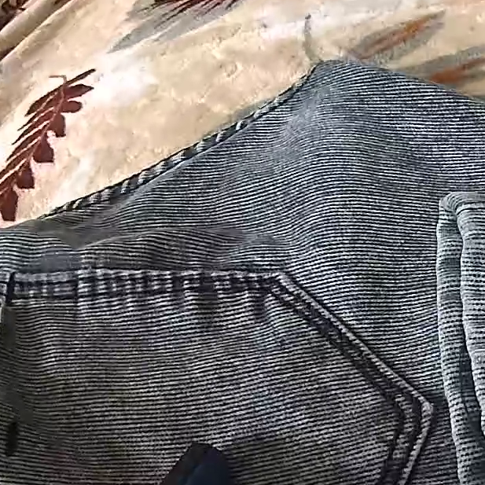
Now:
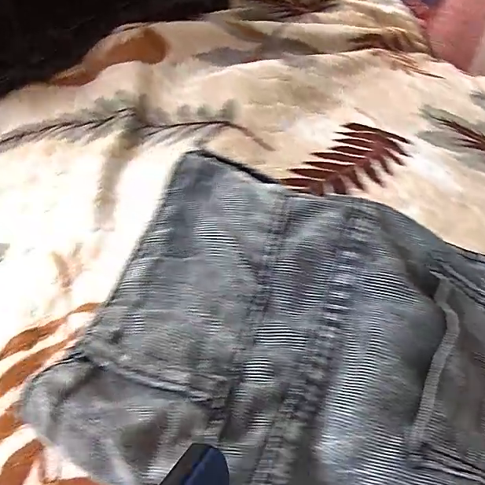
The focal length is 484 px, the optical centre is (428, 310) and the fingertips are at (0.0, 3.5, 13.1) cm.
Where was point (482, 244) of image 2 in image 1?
[174, 138]
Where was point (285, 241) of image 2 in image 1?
out of view
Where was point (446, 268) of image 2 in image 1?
[7, 285]
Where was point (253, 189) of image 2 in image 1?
out of view
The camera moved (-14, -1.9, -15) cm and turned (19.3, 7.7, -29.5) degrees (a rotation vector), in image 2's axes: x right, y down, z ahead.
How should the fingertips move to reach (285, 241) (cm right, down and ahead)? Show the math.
Same point in image 1: out of view, so can't triangulate
Depth: about 21.5 cm
Right of the camera: about -6.6 cm
Down from the camera: about -3.2 cm
From the fingertips = (right, down, depth) - fingertips = (-6.6, -3.2, 21.5) - (0.0, 3.5, 13.1) = (-6.6, -6.7, 8.4) cm
Between the fingers? no
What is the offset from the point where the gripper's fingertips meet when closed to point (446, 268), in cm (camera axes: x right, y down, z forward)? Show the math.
Same point in image 1: (7, 285)
Lens distortion: too large to triangulate
Depth: about 25.3 cm
Right of the camera = (x - centre x) * depth / focal length = (446 - 428) * 25.3 / 484 = 0.9 cm
Down from the camera = (y - centre y) * depth / focal length = (268 - 310) * 25.3 / 484 = -2.2 cm
From the fingertips = (right, down, depth) - fingertips = (0.9, -2.2, 25.3) - (0.0, 3.5, 13.1) = (0.9, -5.7, 12.2) cm
Between the fingers? no
